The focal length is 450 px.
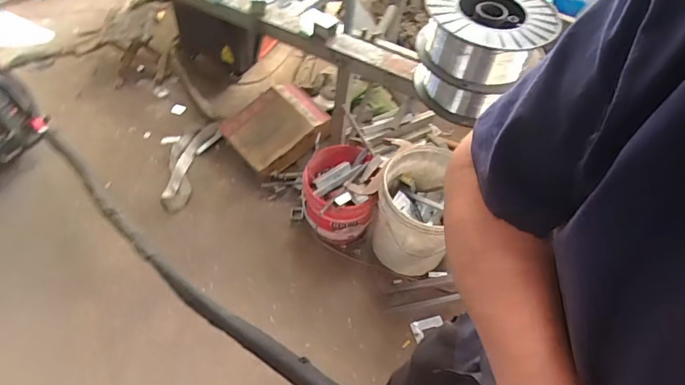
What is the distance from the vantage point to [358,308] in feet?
5.103

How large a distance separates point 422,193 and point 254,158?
2.172 ft

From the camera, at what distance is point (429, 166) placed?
1.561 m

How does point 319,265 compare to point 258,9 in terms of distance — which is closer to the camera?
point 258,9

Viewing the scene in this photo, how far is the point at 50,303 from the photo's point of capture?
1479mm

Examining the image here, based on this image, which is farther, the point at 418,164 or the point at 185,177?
the point at 185,177

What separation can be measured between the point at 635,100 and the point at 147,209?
1.921 meters

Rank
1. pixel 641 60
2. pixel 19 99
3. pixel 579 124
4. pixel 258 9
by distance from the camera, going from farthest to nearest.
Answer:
pixel 19 99
pixel 258 9
pixel 579 124
pixel 641 60

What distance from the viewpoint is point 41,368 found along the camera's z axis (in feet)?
4.464

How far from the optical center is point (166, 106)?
89.68 inches

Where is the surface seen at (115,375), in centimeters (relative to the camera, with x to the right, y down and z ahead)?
(-69.5, 56.0, 139.0)

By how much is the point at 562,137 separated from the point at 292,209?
1.470 m

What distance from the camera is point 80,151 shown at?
5.695 ft

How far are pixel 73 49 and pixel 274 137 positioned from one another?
1.193m

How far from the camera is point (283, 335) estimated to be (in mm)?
1450

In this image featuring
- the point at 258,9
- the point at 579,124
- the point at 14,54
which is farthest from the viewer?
the point at 14,54

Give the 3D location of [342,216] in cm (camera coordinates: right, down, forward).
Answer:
(-0.1, 7.9, 148.7)

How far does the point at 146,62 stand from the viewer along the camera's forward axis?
2.158 meters

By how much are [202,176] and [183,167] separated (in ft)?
0.383

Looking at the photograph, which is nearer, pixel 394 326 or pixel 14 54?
pixel 394 326

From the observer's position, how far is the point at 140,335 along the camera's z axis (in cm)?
150.1

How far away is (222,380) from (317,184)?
0.686 metres

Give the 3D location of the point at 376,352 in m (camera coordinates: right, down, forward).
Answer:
(0.112, 0.518, 1.471)
